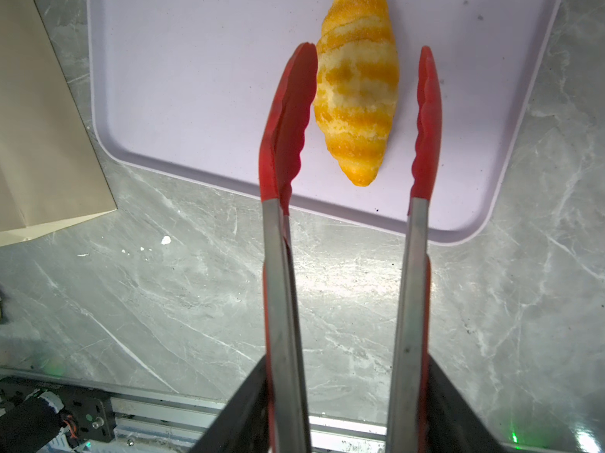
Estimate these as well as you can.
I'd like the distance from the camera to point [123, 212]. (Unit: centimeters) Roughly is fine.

The camera is 33 cm from point [123, 212].

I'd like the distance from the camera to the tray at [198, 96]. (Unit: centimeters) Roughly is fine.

The camera is 26 cm from the tray at [198, 96].

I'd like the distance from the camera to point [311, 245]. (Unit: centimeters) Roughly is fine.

The camera is 25 cm from point [311, 245].

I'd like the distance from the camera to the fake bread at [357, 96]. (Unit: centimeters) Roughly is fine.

The camera is 17 cm from the fake bread at [357, 96].

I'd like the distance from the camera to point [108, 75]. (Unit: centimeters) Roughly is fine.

The camera is 29 cm from point [108, 75].

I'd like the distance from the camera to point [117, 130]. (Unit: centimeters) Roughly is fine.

The camera is 30 cm from point [117, 130].

